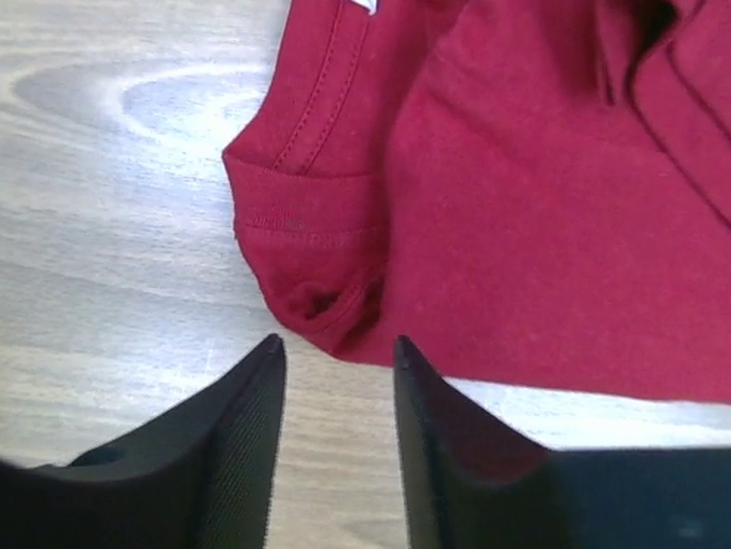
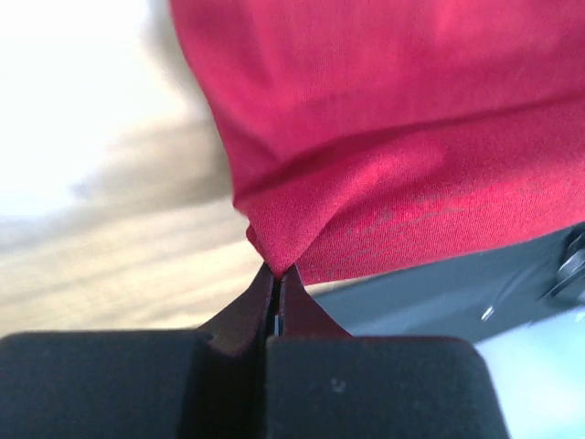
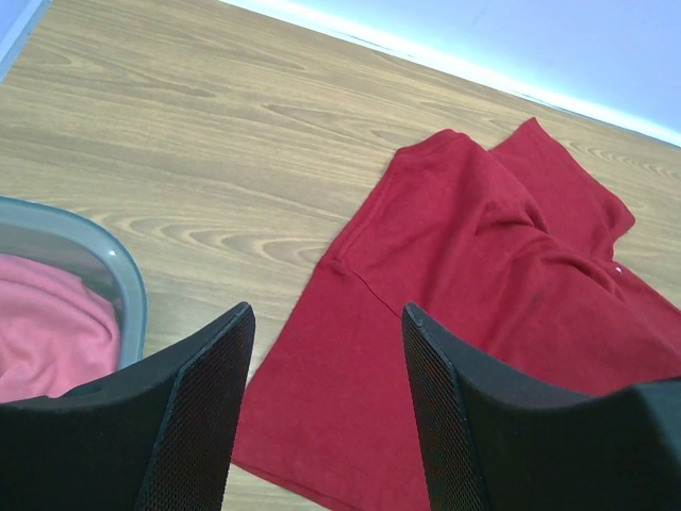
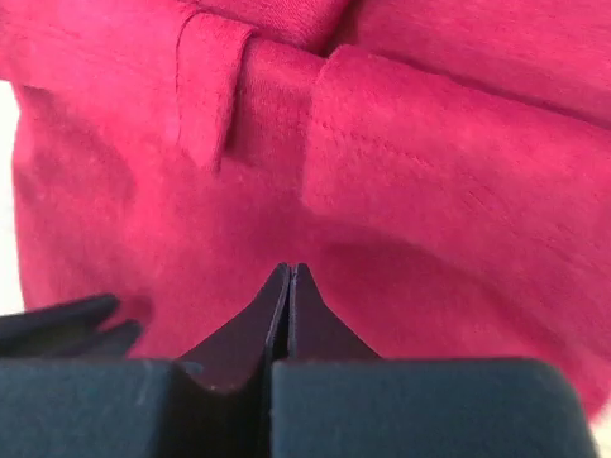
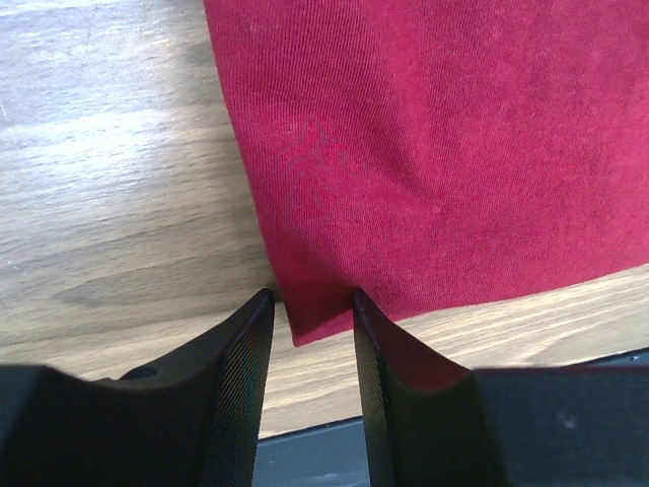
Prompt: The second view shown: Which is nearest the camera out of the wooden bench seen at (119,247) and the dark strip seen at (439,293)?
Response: the wooden bench

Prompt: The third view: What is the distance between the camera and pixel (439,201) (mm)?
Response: approx. 436 mm

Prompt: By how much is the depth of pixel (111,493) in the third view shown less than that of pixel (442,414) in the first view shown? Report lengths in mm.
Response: 29 mm

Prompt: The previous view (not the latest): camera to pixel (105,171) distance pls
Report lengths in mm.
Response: approx. 204 mm

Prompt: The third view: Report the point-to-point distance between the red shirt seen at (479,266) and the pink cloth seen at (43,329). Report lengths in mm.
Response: approx. 370 mm

